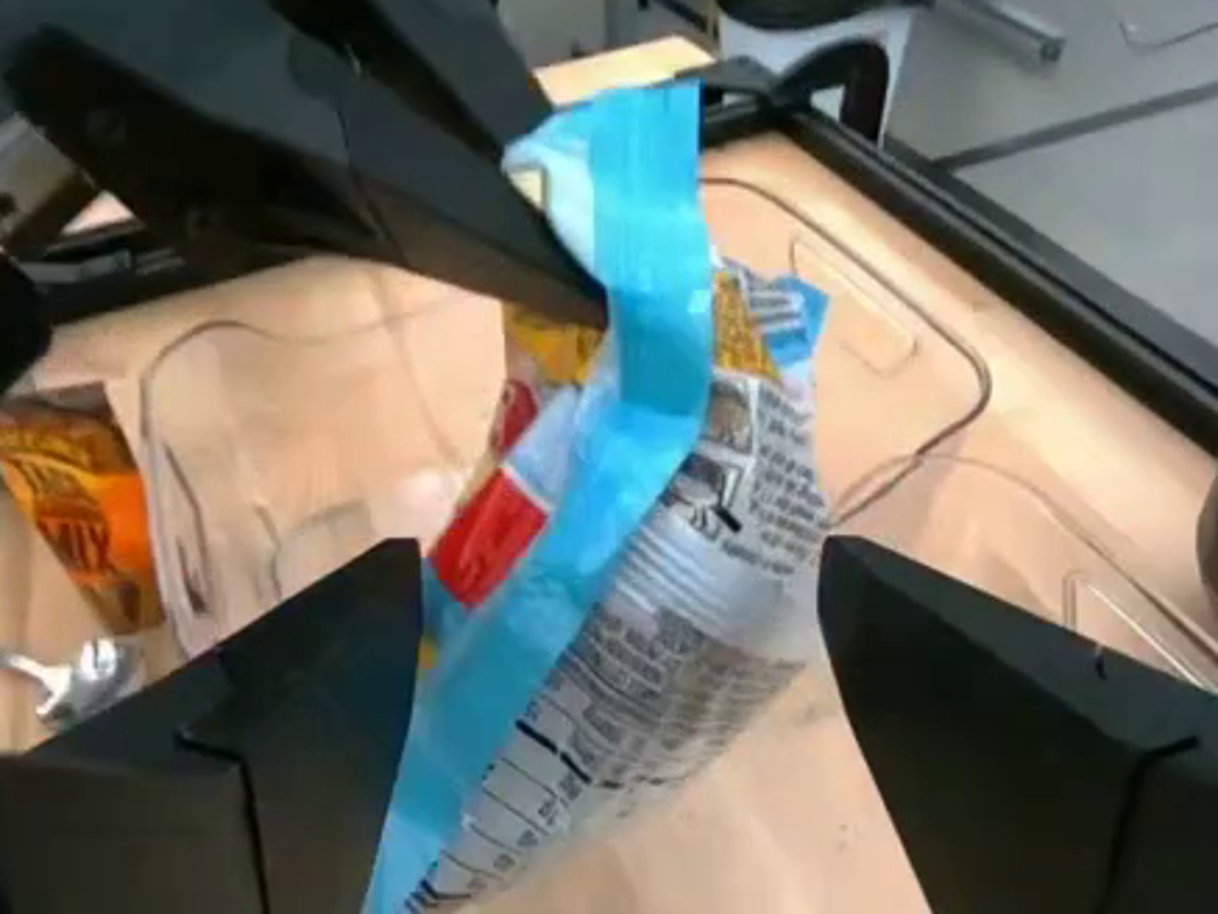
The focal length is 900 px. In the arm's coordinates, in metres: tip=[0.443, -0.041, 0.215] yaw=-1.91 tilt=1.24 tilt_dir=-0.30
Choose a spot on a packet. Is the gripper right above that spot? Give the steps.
Packet: at (673, 567)
Going straight down, the gripper lands at: (619, 570)
Error right in the image ≈ 0.007 m
Error up in the image ≈ -0.001 m
Image right, in the arm's axes = (cos(yaw), sin(yaw)) = (cos(-1.91), sin(-1.91)) = (-0.333, -0.943)
Image up, in the arm's axes = (-sin(yaw), cos(yaw)) = (0.943, -0.333)
Move = error right × image right + error up × image up = 0.007 × (-0.333, -0.943) + (-0.001) × (0.943, -0.333) = (-0.003, -0.006) m
Goal = tip + move = (0.443, -0.041) + (-0.003, -0.006) = (0.440, -0.047) m
Length of the move = √((-0.003)² + (-0.006)²) = 0.007 m
Lined up (within 0.02 m)? 0.007 < 0.02, so yes
